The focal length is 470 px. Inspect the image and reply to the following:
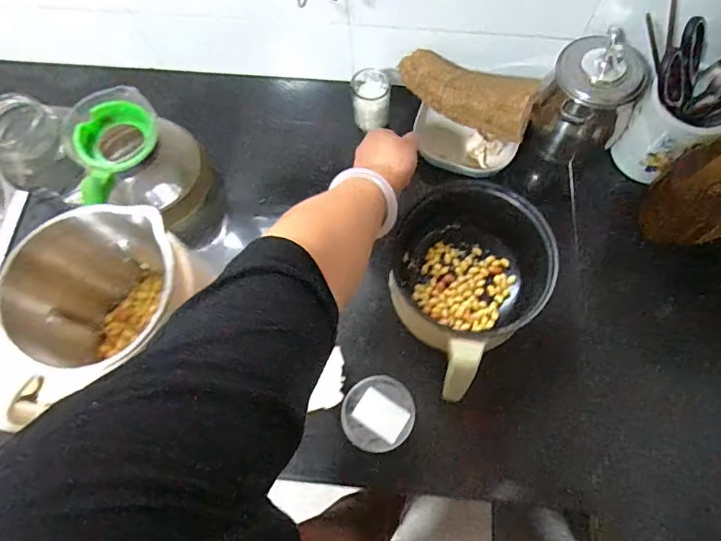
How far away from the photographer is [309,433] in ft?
1.839

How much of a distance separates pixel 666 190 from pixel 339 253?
0.453 meters

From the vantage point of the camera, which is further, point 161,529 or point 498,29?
point 498,29

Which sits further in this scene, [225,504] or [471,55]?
[471,55]

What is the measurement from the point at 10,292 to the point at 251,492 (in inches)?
10.38

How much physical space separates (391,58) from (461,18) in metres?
0.106

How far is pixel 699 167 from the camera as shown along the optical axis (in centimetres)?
50.9

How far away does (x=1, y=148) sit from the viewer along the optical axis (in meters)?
0.597

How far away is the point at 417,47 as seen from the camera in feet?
2.135

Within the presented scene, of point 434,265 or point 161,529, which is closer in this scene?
point 161,529

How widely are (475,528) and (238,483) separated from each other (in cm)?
106.8

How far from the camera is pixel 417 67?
0.632 meters

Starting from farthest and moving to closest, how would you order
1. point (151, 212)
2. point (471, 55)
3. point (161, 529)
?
point (471, 55) > point (151, 212) > point (161, 529)

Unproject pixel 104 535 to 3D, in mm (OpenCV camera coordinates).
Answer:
(-101, 105, 191)

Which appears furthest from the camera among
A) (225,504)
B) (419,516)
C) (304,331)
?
(419,516)

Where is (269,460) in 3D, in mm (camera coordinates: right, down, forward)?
(-50, 105, 265)

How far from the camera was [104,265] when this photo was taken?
1.488 ft

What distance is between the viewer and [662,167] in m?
0.590

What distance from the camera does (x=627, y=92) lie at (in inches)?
22.25

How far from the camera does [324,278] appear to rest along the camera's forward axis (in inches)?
12.95

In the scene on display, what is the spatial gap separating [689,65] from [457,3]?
11.05 inches

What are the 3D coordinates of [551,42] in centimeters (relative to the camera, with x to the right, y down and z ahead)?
(24.7, -29.5, 60.6)

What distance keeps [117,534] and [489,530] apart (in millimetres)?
1122
